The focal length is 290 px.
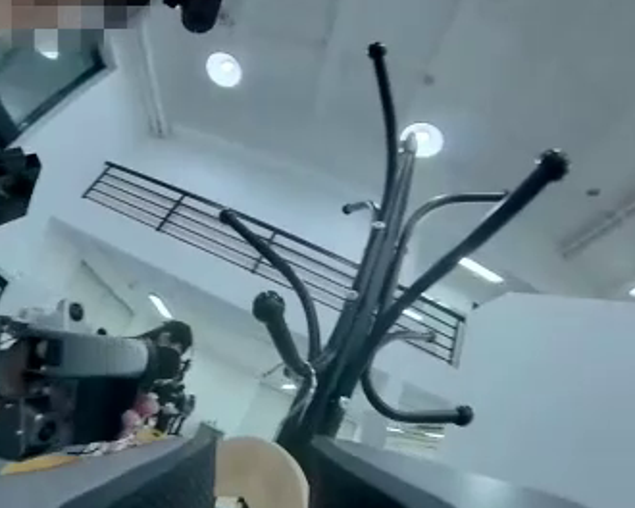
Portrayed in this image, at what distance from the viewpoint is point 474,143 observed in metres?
4.446

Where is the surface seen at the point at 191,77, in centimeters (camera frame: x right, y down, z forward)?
(-215.4, -326.6, 464.6)

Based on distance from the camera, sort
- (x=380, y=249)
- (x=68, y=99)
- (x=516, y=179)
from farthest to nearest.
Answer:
(x=516, y=179)
(x=68, y=99)
(x=380, y=249)

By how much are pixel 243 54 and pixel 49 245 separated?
459.7 centimetres

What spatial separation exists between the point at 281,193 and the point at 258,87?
1.882 m

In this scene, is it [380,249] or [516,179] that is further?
[516,179]

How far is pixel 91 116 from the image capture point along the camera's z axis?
151.48 inches

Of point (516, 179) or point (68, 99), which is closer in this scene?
point (68, 99)

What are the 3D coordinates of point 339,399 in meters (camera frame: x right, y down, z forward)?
(0.022, 0.127, 0.237)

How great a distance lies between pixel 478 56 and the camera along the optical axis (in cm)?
351.2

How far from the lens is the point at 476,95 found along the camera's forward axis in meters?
3.902

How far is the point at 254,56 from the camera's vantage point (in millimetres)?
4272

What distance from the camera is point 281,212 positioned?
16.250ft

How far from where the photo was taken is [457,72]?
12.325 feet

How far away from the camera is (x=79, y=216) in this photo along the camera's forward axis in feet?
12.744

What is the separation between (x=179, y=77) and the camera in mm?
4665

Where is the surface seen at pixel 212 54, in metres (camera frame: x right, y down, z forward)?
(-1.605, -3.355, 4.225)

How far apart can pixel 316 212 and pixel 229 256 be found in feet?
5.799

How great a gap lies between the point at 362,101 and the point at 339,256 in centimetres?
251.9

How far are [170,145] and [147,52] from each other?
5.988ft

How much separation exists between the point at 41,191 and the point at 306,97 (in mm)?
4537

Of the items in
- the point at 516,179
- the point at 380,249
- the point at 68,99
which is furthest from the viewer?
the point at 516,179
